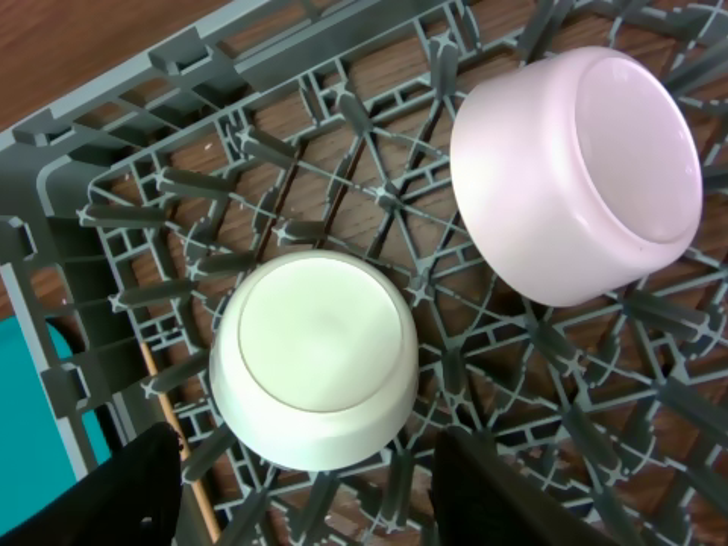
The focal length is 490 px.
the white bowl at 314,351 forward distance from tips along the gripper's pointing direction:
12.7 cm
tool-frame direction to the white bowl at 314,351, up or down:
Down
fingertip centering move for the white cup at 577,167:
Right by 10.0 cm, then up by 3.1 cm
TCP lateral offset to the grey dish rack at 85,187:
Left by 16.1 cm
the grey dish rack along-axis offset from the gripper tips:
27.6 cm
